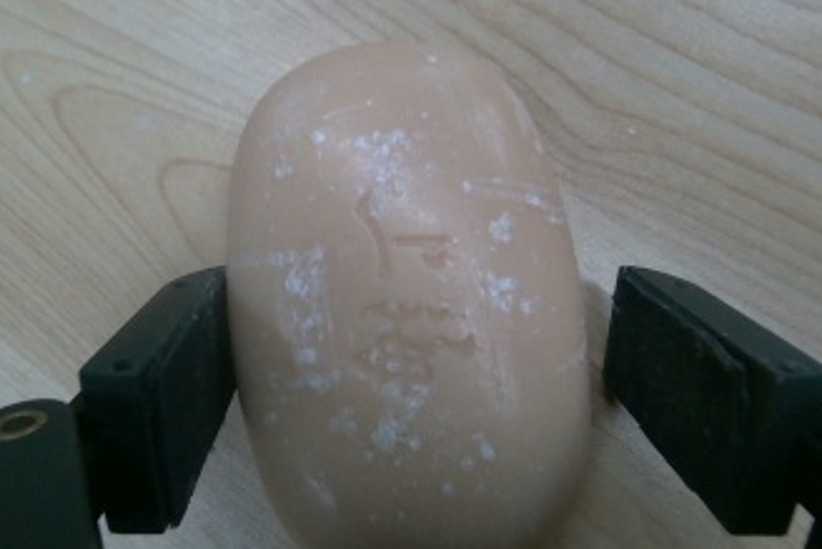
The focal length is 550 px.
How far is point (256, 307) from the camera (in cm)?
7.7
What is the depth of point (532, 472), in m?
0.072
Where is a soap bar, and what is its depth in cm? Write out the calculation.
Pixel: (409, 299)
Endpoints: (231, 328), (580, 294)
Apparent size = √((580 - 231)² + (328 - 294)²) = 351 px
True size ≈ 5.2 cm
Distance = focal length · true size / apparent size = 550 · 5.2 / 351 = 8.1 cm
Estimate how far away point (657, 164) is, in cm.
11.0
